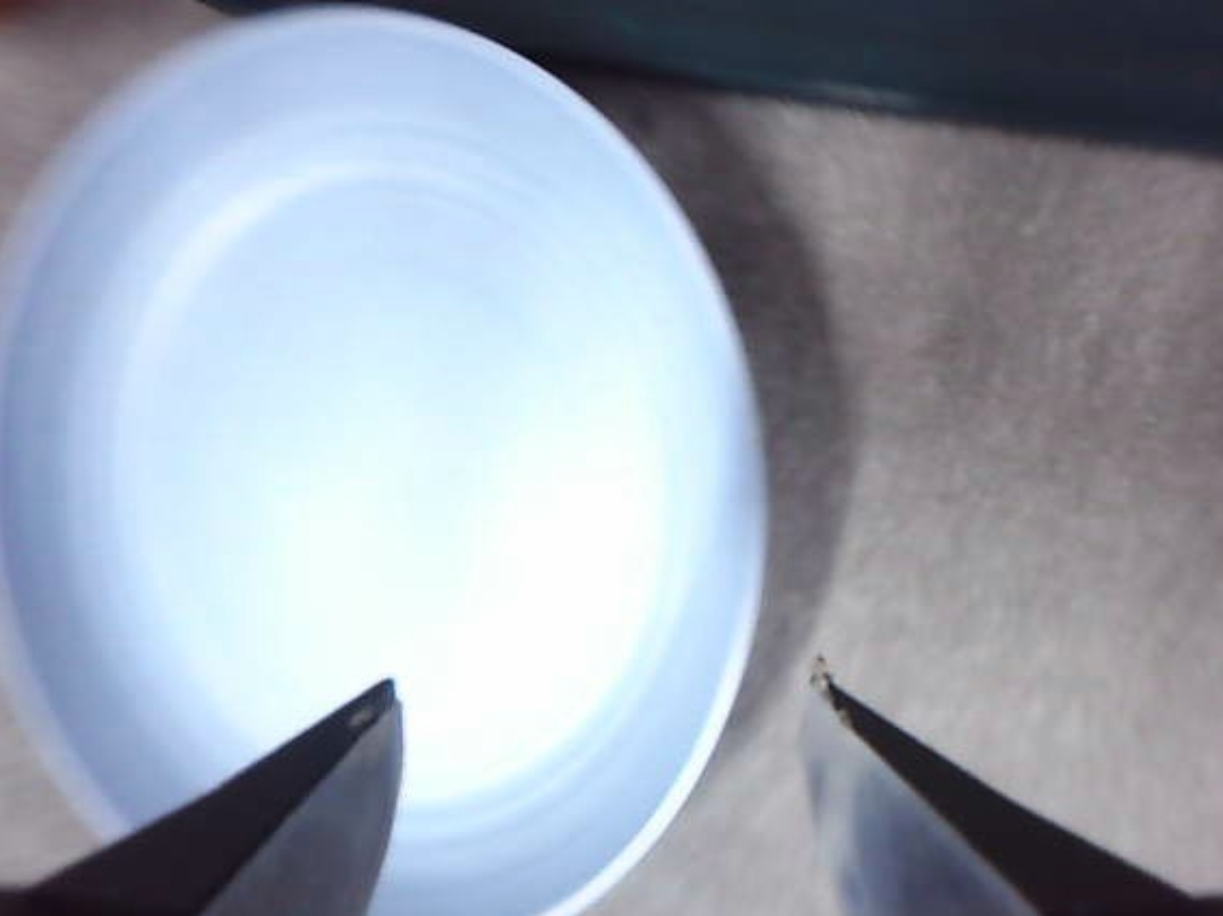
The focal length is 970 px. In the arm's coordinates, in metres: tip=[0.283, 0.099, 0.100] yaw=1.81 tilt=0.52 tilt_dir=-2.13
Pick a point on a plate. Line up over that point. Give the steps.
Plate: pixel (373, 479)
Where the gripper would land: (737, 673)
Gap right in the picture ≈ -0.093 m
Gap up in the picture ≈ 0.038 m
Picture right, in the arm's axes = (cos(yaw), sin(yaw)) = (cos(1.81), sin(1.81)) = (-0.237, 0.972)
Picture up, in the arm's axes = (-sin(yaw), cos(yaw)) = (-0.972, -0.237)
Move = gap right × picture right + gap up × picture up = -0.093 × (-0.237, 0.972) + 0.038 × (-0.972, -0.237) = (-0.015, -0.099) m
Target = tip + move = (0.283, 0.099) + (-0.015, -0.099) = (0.268, 0.000) m
Distance to move = √((-0.015)² + (-0.099)²) = 0.100 m
Lined up before the move (within 0.02 m)? 0.100 ≥ 0.02, so no
